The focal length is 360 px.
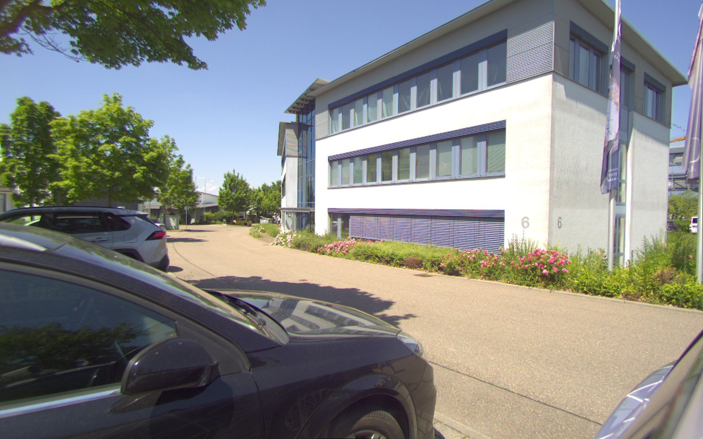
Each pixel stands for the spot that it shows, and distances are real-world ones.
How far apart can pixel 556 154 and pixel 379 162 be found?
896 centimetres

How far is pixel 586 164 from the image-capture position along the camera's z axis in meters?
13.5

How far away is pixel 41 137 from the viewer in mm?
23751

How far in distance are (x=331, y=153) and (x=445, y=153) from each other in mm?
8486

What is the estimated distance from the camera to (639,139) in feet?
54.3

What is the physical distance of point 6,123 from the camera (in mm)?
21899

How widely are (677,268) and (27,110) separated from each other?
30725mm

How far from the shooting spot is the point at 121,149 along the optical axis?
21534 mm

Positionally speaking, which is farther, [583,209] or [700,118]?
[583,209]

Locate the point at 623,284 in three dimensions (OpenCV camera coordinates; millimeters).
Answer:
(5838, 1409, 7664)

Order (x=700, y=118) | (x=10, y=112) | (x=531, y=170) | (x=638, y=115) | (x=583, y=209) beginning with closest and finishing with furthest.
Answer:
(x=700, y=118)
(x=531, y=170)
(x=583, y=209)
(x=638, y=115)
(x=10, y=112)

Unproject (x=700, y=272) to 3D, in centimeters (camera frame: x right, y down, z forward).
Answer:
(710, 110, 729)

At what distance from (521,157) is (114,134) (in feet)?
72.4

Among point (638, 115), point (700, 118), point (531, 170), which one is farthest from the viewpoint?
point (638, 115)

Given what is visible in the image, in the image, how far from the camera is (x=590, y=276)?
26.8 feet

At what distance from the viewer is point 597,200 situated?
14.1 metres

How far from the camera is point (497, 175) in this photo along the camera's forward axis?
13682 millimetres

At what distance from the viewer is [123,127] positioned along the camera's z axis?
21974mm

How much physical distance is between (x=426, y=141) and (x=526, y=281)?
918cm

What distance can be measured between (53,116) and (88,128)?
5392 millimetres

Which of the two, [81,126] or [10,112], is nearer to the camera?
[81,126]

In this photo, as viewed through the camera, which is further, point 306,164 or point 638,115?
point 306,164

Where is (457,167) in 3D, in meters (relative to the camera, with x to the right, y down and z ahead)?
(4.66, -1.97, 15.36)
